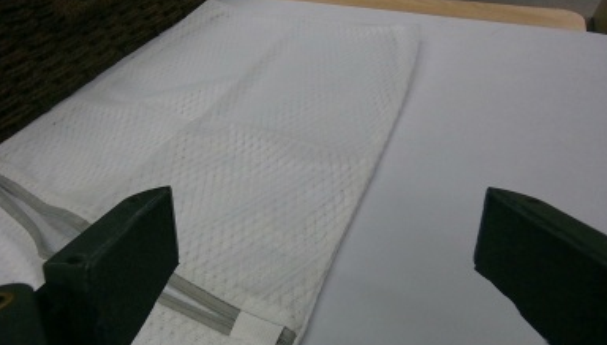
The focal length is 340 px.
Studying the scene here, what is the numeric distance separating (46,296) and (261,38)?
1.160 feet

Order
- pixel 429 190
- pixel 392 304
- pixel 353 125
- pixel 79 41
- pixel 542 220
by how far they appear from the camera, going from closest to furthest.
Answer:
1. pixel 542 220
2. pixel 392 304
3. pixel 429 190
4. pixel 353 125
5. pixel 79 41

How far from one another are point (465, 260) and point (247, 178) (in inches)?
5.60

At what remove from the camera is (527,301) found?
7.9 cm

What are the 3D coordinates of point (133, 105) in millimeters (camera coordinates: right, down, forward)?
(-152, -60, 303)

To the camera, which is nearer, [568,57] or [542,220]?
[542,220]

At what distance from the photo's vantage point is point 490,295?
17.2 centimetres

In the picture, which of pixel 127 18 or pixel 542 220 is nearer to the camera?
pixel 542 220

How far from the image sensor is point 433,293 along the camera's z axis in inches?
6.87

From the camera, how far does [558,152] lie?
0.765 feet

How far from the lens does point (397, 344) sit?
0.16 meters

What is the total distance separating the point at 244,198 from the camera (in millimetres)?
224

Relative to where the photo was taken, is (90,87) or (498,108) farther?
(90,87)

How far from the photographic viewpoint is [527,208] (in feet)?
0.26

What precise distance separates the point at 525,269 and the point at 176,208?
7.70 inches

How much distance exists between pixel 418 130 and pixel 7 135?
33.4cm

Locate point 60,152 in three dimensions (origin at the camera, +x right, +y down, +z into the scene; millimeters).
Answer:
(-192, -16, 266)

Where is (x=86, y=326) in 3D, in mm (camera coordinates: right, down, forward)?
(-40, 28, 61)

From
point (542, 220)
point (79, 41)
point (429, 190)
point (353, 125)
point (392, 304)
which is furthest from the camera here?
point (79, 41)

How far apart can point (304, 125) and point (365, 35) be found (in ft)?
0.51

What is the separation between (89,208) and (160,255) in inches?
6.89

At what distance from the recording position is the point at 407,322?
16.6 cm

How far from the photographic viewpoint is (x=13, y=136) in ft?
0.93
